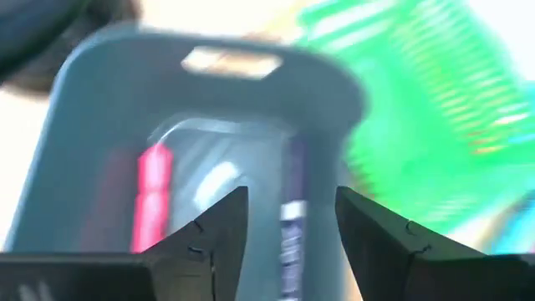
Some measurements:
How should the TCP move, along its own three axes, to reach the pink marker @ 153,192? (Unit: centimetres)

left: 8.7 cm, then down: 3.0 cm, then forward: 6.1 cm

